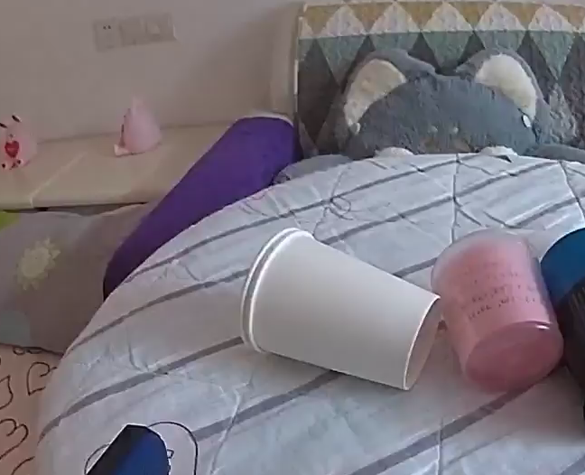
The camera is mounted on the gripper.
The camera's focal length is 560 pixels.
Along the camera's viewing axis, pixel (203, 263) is 16.9 inches out.
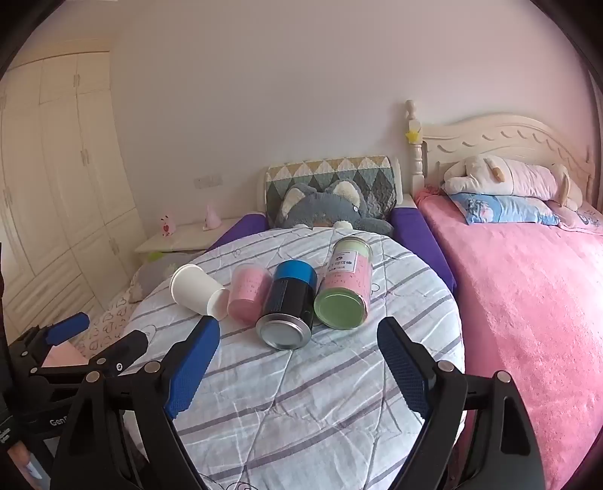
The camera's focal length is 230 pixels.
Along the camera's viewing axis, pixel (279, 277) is 12.0 inches out.
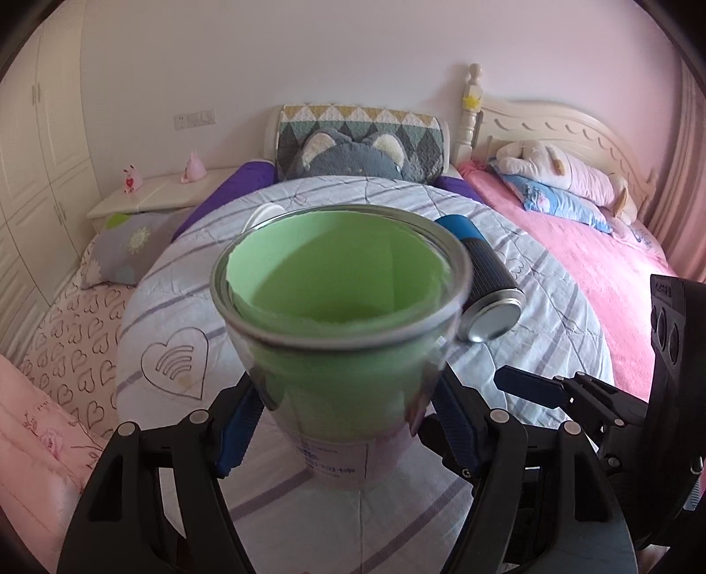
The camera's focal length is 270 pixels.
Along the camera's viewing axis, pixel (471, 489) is 4.8 inches out.
